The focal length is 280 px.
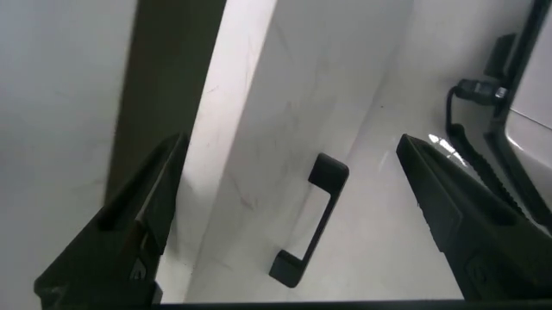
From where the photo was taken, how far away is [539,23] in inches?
11.58

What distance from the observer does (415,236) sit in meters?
0.571

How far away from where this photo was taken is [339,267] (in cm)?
64.6

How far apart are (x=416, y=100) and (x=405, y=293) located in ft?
1.330

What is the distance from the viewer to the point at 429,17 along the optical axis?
523 mm

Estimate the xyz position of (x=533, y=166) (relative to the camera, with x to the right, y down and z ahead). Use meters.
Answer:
(0.292, 0.007, 0.309)

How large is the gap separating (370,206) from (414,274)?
164 millimetres

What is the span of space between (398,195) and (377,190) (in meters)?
0.043

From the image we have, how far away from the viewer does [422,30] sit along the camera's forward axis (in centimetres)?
53.3

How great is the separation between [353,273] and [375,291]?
0.194 ft

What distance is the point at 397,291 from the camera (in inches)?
23.73

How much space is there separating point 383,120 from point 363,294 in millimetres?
392

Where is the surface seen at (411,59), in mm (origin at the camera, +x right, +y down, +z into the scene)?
(270, -196, 544)

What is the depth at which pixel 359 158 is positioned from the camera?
60.3 centimetres

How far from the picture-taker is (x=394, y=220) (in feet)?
1.918

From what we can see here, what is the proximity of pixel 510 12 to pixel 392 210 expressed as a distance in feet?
1.345

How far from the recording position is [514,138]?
0.311 metres

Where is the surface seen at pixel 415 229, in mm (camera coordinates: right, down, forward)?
(289, 142, 569)
